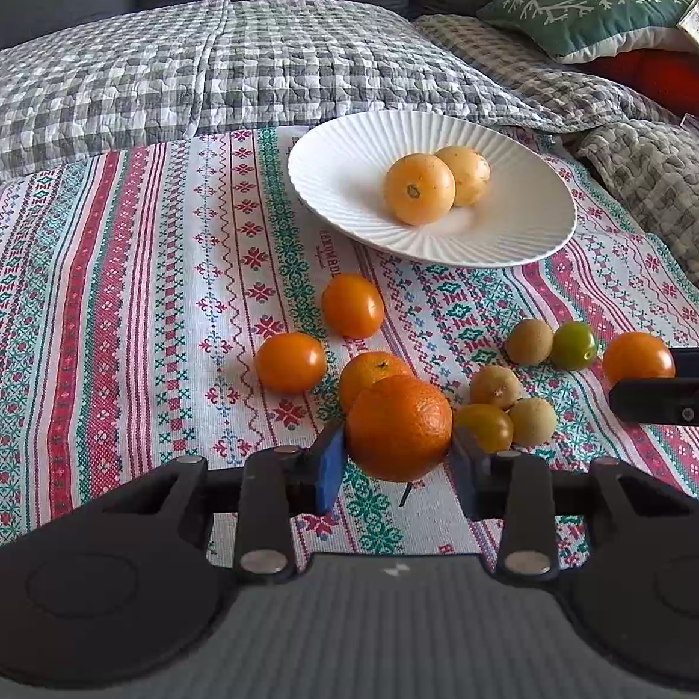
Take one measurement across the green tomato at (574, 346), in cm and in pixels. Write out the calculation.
Physical size ≈ 3.0 cm
Endpoints: (569, 371), (581, 321)
Size in the image = √((581 − 569)² + (371 − 321)²) = 51 px
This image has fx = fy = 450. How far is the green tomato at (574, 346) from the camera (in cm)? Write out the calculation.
Depth = focal length × physical size ÷ size in the image = 450 × 3.0 ÷ 51 = 26.5 cm
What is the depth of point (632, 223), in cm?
38.7
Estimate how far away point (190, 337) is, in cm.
22.5
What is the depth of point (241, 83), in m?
0.37
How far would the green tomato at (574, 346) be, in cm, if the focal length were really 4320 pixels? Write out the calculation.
Depth = focal length × physical size ÷ size in the image = 4320 × 3.0 ÷ 51 = 254.1 cm
